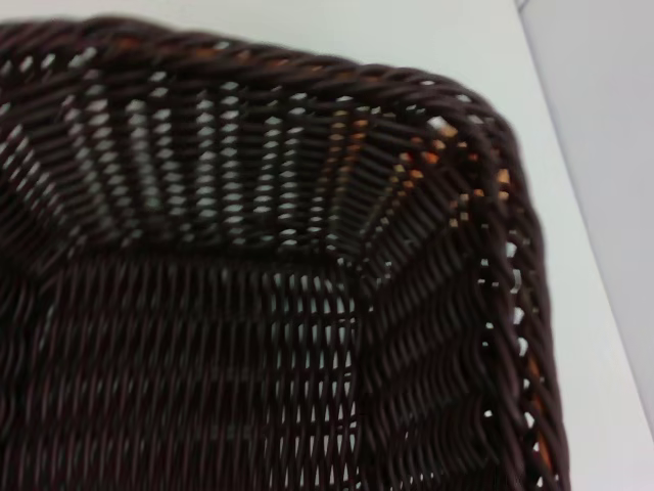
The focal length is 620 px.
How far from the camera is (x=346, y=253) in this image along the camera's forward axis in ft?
1.120

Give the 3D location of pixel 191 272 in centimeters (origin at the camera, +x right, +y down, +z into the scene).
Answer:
(-7.4, 1.3, 32.1)

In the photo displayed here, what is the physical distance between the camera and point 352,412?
1.046 feet

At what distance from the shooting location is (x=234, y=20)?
388mm

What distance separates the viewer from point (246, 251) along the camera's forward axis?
333 millimetres

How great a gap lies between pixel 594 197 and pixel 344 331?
0.251 m

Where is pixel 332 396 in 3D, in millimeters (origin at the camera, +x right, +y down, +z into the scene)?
(-1, 77, 318)

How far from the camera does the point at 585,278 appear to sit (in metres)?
0.451

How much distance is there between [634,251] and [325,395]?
0.842 ft

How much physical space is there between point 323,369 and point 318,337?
17 mm

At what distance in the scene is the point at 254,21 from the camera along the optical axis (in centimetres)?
39.6

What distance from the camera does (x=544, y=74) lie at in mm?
535

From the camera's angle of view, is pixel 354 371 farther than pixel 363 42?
No

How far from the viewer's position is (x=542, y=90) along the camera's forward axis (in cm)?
53.2

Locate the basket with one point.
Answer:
(308, 308)

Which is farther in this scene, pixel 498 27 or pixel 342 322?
pixel 498 27

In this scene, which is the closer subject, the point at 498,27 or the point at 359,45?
the point at 359,45

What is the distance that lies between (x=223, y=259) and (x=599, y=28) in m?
0.349
